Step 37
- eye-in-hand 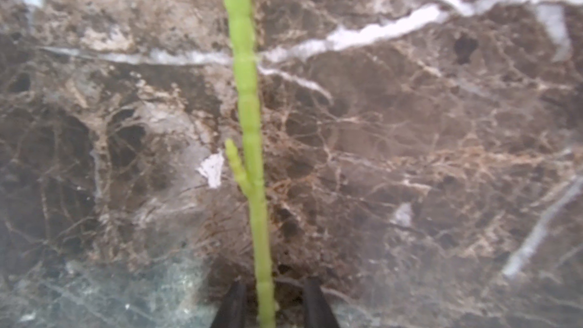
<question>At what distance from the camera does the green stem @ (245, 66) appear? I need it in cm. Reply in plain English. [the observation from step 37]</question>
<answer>Its depth is about 8.9 cm.</answer>
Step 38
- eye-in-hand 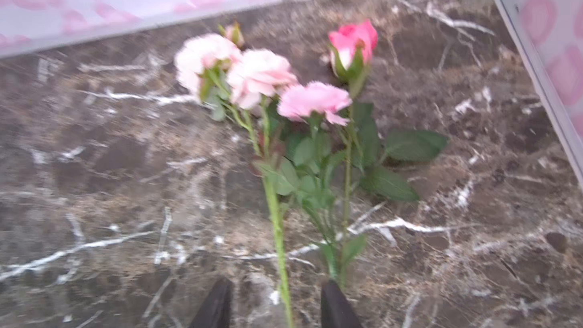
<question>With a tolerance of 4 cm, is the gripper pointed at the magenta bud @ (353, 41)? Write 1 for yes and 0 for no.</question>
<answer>0</answer>
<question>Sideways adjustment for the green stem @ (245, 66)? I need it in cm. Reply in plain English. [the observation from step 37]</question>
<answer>It comes to 1.0 cm left.</answer>
